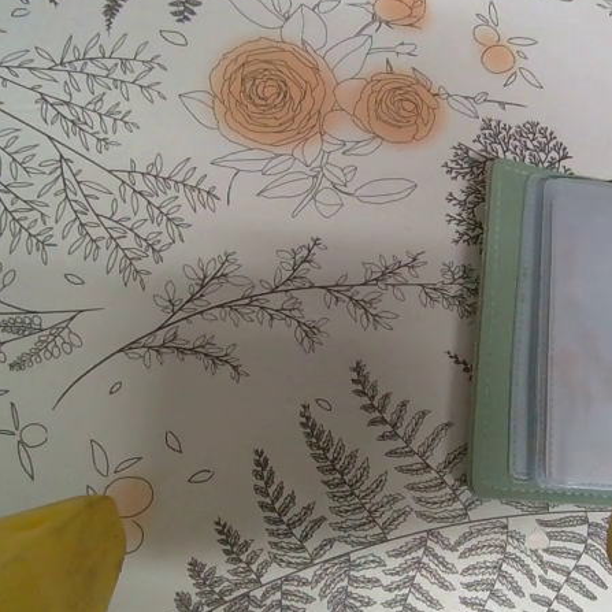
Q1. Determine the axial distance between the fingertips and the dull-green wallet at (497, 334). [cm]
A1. 7.3 cm.

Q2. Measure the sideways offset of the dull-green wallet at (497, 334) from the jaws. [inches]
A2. About 1.4 in right.

